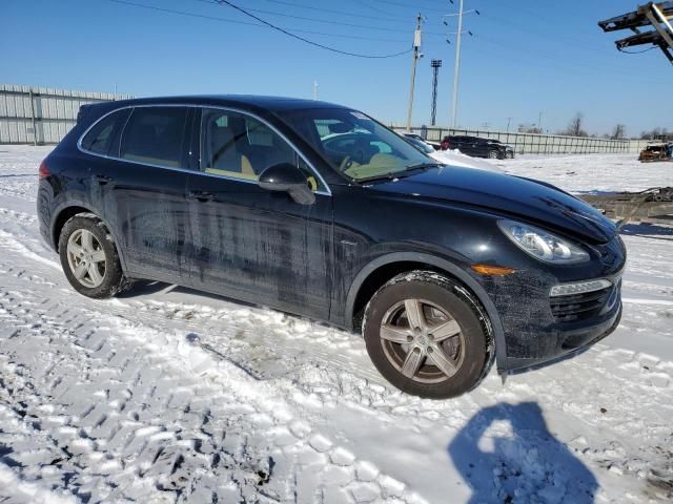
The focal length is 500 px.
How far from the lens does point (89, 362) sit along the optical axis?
3.31 m

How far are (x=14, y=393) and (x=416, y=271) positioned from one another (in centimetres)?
247

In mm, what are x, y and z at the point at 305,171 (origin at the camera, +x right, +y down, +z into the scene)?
(-206, -534, 3338)

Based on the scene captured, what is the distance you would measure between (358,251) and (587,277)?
131 centimetres

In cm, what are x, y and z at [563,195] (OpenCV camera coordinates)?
(166, -41, 368)

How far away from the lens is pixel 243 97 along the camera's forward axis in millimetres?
3996

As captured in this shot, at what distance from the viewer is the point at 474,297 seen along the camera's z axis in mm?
2857

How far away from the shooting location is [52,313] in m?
4.09

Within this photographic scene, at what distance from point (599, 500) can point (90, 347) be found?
10.5 ft

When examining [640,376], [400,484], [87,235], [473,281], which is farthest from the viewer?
[87,235]

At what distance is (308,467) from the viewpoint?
240 centimetres

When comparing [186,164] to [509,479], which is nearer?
[509,479]

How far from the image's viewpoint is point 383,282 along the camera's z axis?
3.26 metres

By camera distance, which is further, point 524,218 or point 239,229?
point 239,229

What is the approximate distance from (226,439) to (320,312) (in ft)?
3.44

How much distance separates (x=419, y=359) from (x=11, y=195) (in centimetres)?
943

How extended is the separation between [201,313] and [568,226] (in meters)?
2.88

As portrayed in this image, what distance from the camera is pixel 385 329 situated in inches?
121

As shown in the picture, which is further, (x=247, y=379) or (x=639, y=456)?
(x=247, y=379)

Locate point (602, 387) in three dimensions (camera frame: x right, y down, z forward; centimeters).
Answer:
(167, 86, 316)

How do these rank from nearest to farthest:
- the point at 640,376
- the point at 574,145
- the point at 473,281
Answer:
the point at 473,281 < the point at 640,376 < the point at 574,145

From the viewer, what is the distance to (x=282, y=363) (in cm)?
338

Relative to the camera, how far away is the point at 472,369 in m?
2.85
